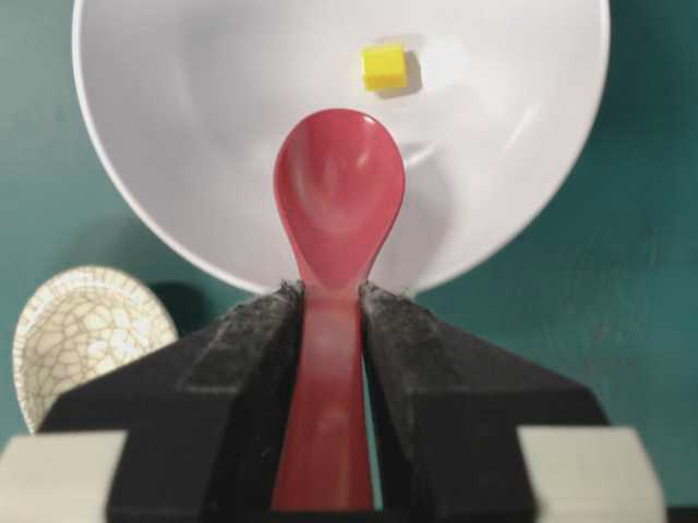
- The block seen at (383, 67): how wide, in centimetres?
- 1.4 centimetres
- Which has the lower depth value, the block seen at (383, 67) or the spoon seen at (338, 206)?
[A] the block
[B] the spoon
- B
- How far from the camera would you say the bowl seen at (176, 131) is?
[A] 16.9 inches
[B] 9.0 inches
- B
